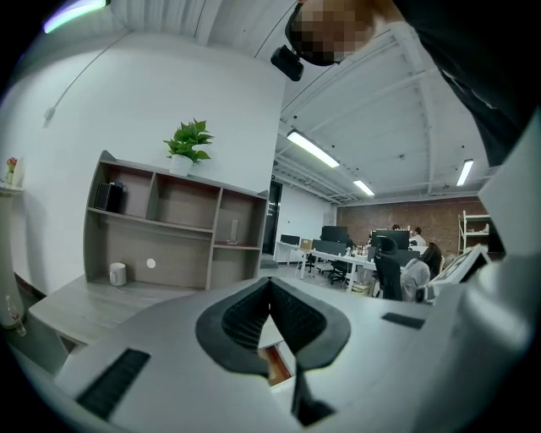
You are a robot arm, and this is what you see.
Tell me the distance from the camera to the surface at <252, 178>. 2.6 ft
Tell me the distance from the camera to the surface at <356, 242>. 15.6 ft
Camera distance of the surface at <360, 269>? 6.5 ft
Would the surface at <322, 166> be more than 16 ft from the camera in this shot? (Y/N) N
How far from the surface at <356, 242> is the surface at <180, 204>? 19.5 ft
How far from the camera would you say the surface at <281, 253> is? 13.7 ft
